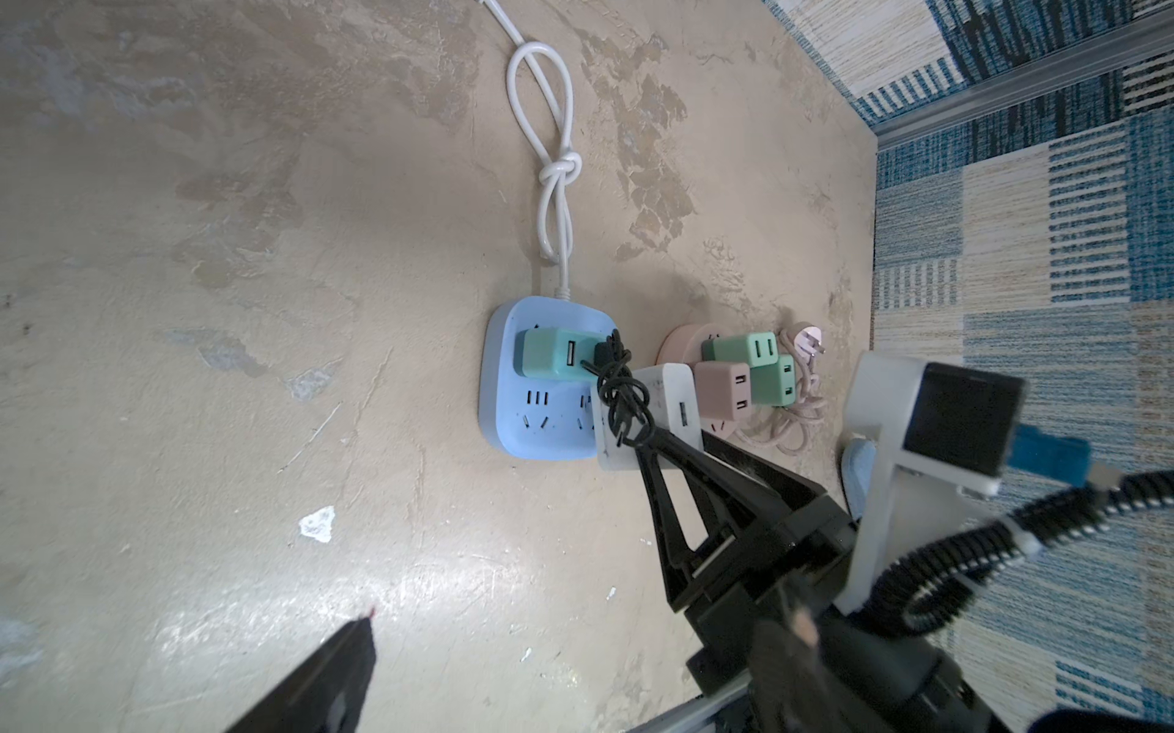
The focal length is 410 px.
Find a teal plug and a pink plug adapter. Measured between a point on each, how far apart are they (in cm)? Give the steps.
Teal plug: at (556, 349), depth ≈ 24.8 cm
Pink plug adapter: at (719, 377), depth ≈ 34.8 cm
Difference in the image plane ≈ 13.7 cm
Depth difference = 34.8 - 24.8 = 10.0 cm
Distance = √(difference in the image plane² + depth difference²) = √(13.7² + 10.0²) = 17.0 cm
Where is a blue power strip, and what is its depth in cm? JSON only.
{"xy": [532, 413], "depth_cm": 27.3}
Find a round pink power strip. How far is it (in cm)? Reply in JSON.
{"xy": [682, 344], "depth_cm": 36.9}
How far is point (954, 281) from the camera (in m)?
0.63
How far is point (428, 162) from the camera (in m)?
0.24
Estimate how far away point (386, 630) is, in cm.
24.4
